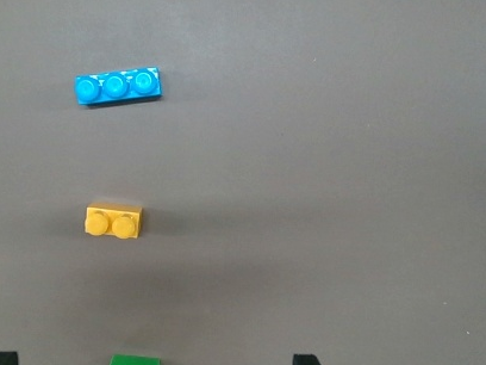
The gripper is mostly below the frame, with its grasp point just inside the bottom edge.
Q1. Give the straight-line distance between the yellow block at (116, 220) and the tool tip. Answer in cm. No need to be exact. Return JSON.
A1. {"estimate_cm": 38}

